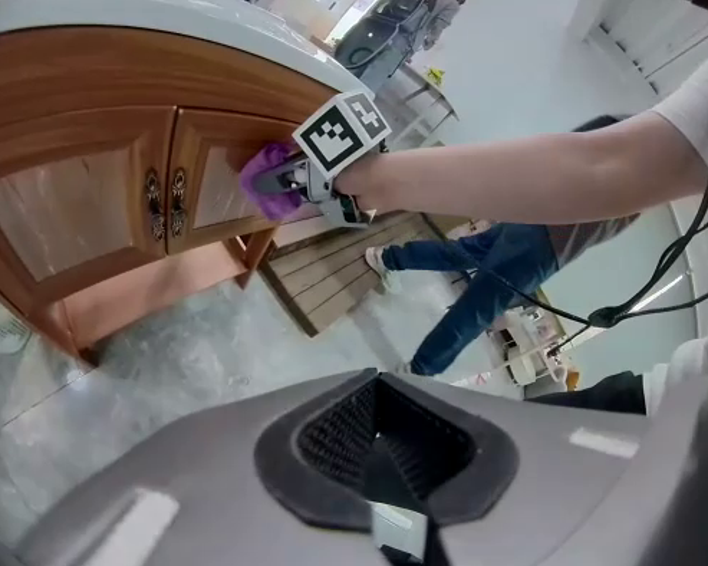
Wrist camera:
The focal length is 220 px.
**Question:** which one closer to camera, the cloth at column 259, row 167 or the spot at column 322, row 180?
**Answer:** The spot at column 322, row 180

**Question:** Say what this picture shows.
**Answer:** A person's arm holds a gripper with a purple cloth against a brown wooden cabinet, while someone in jeans stands in the background.

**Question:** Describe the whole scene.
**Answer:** The tilted, wide-angle view shows a brown wooden cabinet with ornate handles and a pale top, and an outstretched arm working a gripper that holds a purple cloth near its door. Behind the arm, a person in blue jeans and light shoes is by a low wooden slatted platform on a grey floor. The grey body of the gripper fills the bottom of the picture, and dark cables hang at the right.

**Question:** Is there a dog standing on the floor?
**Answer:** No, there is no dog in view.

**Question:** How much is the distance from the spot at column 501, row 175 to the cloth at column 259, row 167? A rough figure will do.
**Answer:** 315 millimeters

